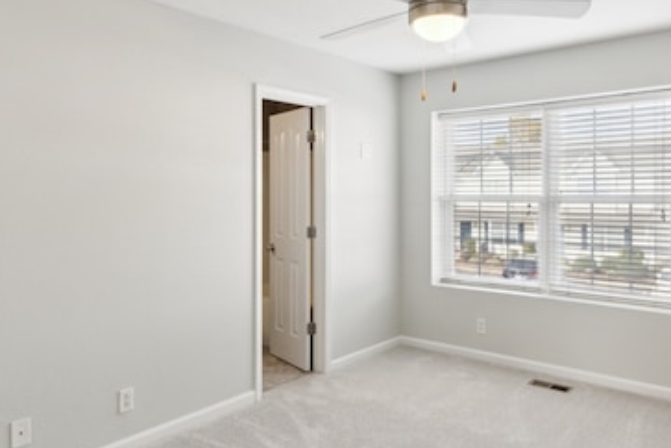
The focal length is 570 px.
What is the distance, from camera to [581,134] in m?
4.06

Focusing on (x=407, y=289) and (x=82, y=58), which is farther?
(x=407, y=289)

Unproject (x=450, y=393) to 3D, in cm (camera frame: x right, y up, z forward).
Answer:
(79, -115, 391)

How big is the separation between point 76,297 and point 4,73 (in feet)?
3.63

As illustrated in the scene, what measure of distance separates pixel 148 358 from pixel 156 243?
636mm

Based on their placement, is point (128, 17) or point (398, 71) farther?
point (398, 71)

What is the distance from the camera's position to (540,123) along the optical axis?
14.0 ft

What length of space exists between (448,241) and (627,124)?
1731mm

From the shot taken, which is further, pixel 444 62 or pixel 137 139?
pixel 444 62

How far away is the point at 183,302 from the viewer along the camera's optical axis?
3.43 meters

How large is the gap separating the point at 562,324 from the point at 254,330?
2.23m

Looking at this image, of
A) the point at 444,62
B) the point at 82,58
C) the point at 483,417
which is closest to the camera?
the point at 82,58

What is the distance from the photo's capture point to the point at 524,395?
12.6ft

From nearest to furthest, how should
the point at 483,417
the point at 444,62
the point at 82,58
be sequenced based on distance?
the point at 82,58
the point at 483,417
the point at 444,62

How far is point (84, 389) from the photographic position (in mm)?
3005

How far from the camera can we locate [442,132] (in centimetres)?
489

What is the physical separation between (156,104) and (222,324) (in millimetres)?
1397

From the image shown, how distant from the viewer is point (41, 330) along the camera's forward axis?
283 cm

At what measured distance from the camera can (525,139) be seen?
4365 millimetres

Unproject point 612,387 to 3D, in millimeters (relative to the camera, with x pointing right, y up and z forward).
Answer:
(1938, -1136, 3893)

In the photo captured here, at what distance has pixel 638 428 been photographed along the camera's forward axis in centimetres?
326

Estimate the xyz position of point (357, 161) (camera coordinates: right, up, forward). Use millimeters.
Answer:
(191, 511, 4624)

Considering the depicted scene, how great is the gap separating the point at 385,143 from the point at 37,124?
2.83m
